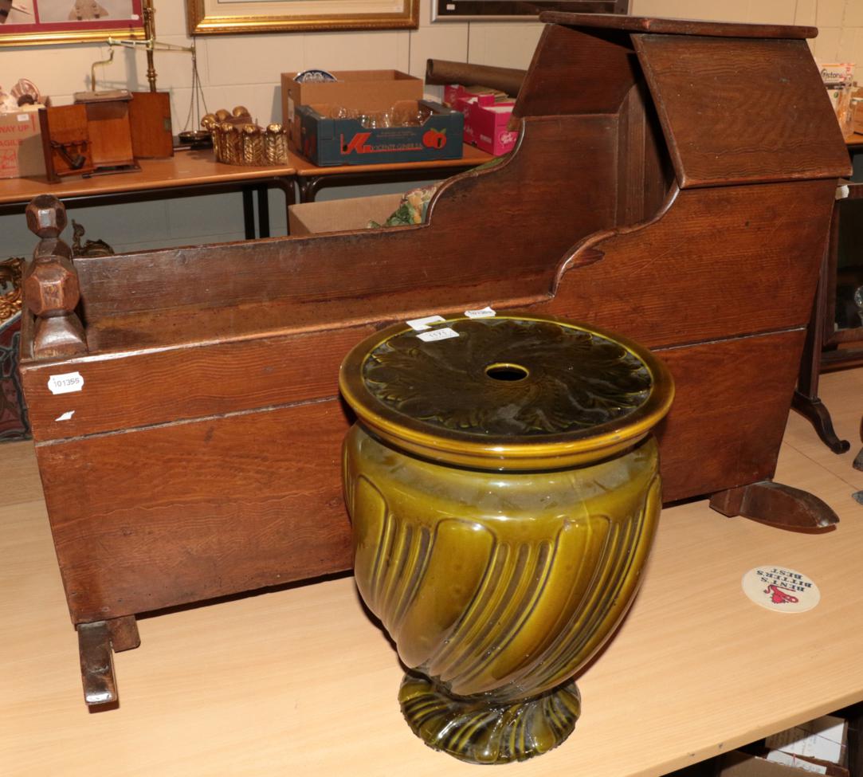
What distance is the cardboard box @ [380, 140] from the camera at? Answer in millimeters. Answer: Approximately 2945 mm.
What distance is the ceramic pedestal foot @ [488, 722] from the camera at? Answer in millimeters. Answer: 1624 mm.
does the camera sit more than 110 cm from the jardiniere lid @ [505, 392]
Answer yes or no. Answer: yes
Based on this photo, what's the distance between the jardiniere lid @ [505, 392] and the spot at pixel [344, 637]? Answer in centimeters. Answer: That's roughly 49.1 cm.
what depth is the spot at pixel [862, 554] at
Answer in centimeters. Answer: Estimated at 197.4 cm.
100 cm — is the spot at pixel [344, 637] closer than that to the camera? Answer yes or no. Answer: no
